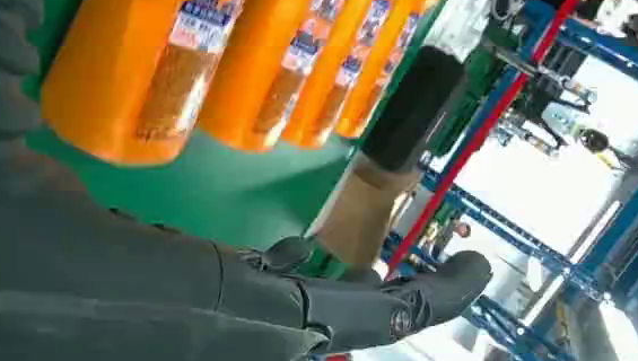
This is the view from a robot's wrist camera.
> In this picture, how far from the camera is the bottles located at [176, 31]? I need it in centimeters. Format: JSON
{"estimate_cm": 28.7}
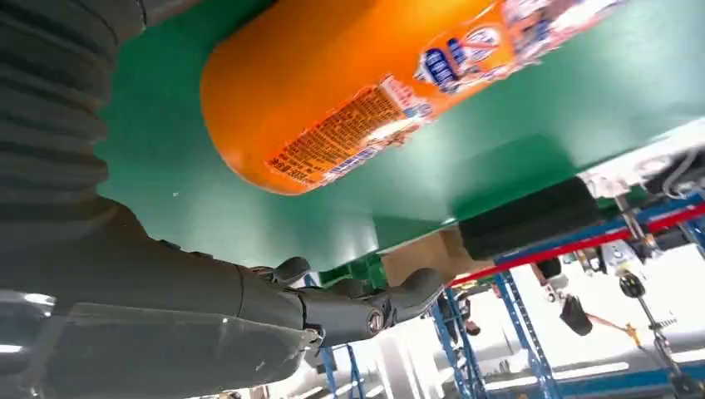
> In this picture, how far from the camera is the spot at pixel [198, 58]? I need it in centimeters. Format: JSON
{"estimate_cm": 18.5}
